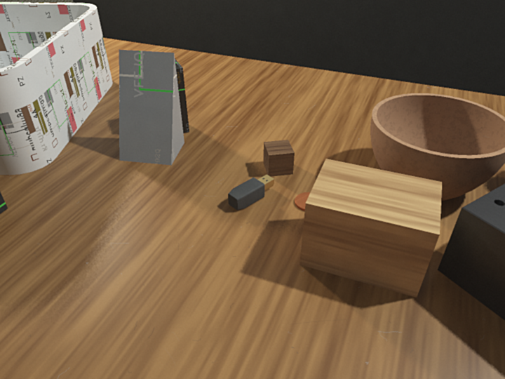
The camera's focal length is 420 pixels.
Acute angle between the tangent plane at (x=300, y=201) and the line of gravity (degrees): 89
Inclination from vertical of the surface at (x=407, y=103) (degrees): 4
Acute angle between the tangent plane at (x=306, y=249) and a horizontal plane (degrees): 90
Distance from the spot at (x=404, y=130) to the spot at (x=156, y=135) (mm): 202
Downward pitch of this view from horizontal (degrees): 37
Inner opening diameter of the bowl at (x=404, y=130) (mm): 89
